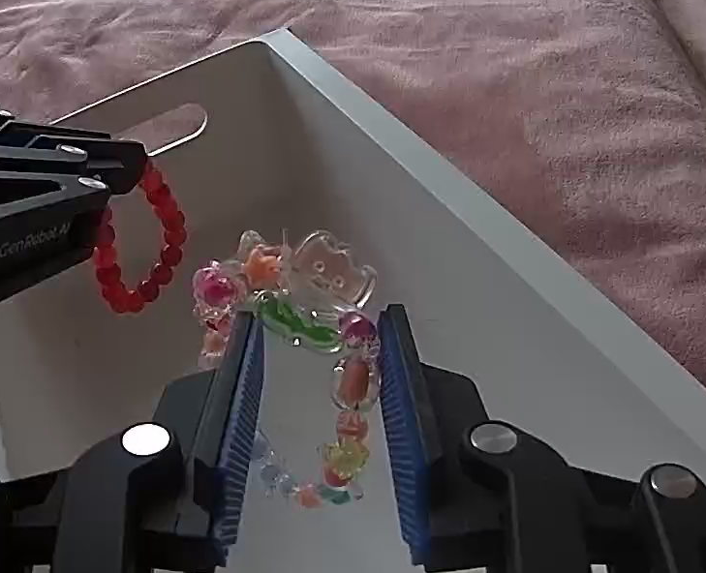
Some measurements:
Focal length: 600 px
I need to know which is nearer the camera, pixel x=696, y=415 or pixel x=166, y=339. Answer: Pixel x=696, y=415
How distant is pixel x=166, y=339 from pixel x=679, y=403? Answer: 227mm
If you stretched a string from pixel x=696, y=415 straight to pixel x=281, y=401, how long would it be? Answer: 178mm
